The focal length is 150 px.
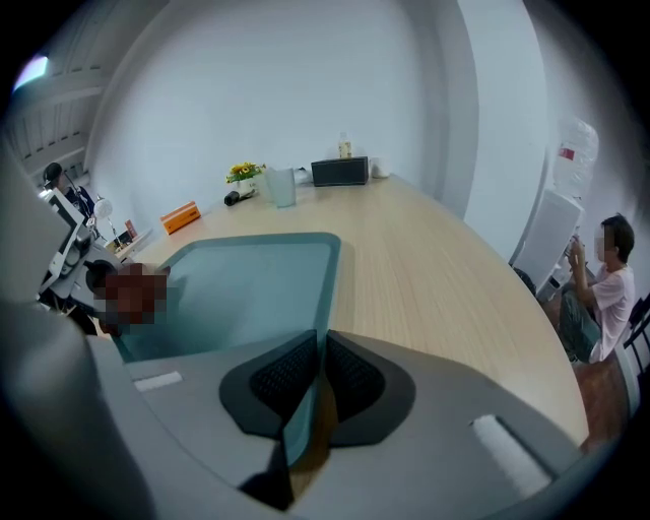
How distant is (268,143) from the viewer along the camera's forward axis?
0.738 m

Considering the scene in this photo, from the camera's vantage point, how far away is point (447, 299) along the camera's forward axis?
11.9 centimetres

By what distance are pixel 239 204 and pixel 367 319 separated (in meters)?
0.645

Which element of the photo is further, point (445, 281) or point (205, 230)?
point (205, 230)

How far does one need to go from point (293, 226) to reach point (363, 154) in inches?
28.04

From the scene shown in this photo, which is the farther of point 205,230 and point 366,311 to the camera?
point 205,230

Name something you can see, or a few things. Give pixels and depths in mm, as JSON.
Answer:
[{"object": "tray", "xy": [254, 273], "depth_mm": 188}]

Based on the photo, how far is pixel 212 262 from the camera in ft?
0.741

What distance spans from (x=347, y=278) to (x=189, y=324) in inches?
7.27

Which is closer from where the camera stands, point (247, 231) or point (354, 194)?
point (247, 231)

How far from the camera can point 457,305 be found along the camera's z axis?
11.1 cm

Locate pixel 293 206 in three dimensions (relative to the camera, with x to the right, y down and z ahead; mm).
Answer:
(-87, -140, 405)

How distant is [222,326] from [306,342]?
9.4 centimetres

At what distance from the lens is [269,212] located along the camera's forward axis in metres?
0.392

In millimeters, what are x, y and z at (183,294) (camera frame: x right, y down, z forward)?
(-202, 52, 170)

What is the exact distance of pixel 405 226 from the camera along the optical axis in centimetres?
23.7

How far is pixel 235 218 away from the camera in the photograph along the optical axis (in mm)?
407

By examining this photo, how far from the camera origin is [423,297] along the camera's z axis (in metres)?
0.127
